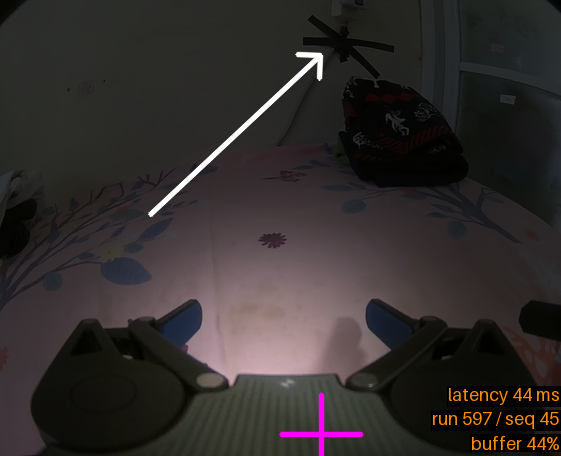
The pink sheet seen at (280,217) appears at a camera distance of 28.1 cm.
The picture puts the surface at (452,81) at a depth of 43.6 cm.
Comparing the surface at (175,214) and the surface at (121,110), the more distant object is the surface at (121,110).
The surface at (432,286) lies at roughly 17.7 cm from the camera.
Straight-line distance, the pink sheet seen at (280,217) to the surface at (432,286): 16.9 cm.
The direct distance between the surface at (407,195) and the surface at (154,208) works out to 34.6 cm.
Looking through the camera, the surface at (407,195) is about 32.4 cm away.
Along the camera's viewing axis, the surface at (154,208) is 32.4 cm out.
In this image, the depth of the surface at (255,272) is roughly 20.5 cm.
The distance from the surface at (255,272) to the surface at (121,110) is 40.4 cm.
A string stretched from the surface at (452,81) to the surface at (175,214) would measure 64.4 cm.
